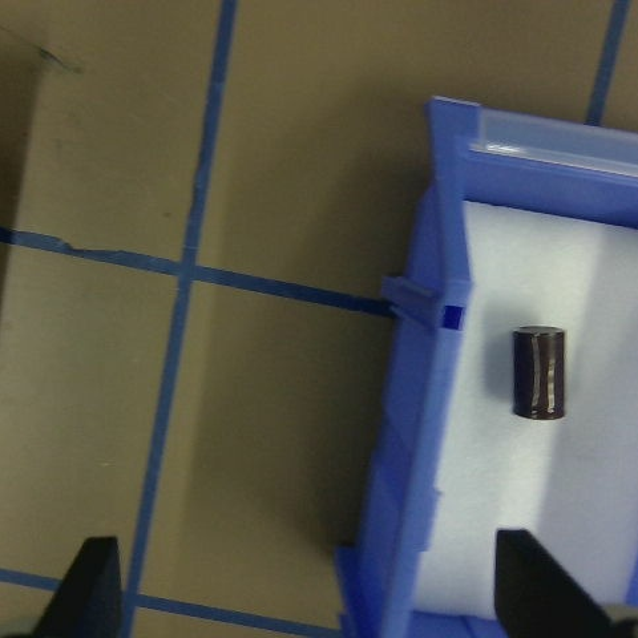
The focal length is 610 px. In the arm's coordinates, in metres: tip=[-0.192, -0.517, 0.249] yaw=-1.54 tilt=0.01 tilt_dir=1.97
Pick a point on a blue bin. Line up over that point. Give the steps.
Blue bin: pixel (423, 399)
Spot straight below the gripper: (280, 369)
Gap right in the image: about 0.065 m
Gap up in the image: about 0.006 m (measured parallel to the ground, though from here the point appears below the landing spot)
Image right, in the arm's axes = (cos(yaw), sin(yaw)) = (cos(-1.54), sin(-1.54)) = (0.031, -1.000)
Image up, in the arm's axes = (-sin(yaw), cos(yaw)) = (1.000, 0.031)
Move = gap right * image right + gap up * image up = 0.065 * (0.031, -1.000) + 0.006 * (1.000, 0.031) = (0.008, -0.065) m
New position = tip + move = (-0.192, -0.517) + (0.008, -0.065) = (-0.184, -0.582) m
Distance to move = sqrt(0.008^2 + (-0.065)^2) = 0.065 m
Lined up already (within 0.02 m)? 0.065 >= 0.02, so no
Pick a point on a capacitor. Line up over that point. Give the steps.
Capacitor: pixel (540, 374)
Spot straight below the gripper: (280, 369)
Gap right in the image: about 0.159 m
Gap up in the image: about 0.001 m
Image right, in the arm's axes = (cos(yaw), sin(yaw)) = (cos(-1.54), sin(-1.54)) = (0.031, -1.000)
Image up, in the arm's axes = (-sin(yaw), cos(yaw)) = (1.000, 0.031)
Move = gap right * image right + gap up * image up = 0.159 * (0.031, -1.000) + 0.001 * (1.000, 0.031) = (0.006, -0.159) m
New position = tip + move = (-0.192, -0.517) + (0.006, -0.159) = (-0.186, -0.676) m
Distance to move = sqrt(0.006^2 + (-0.159)^2) = 0.159 m
Lined up already (within 0.02 m)? 0.159 >= 0.02, so no
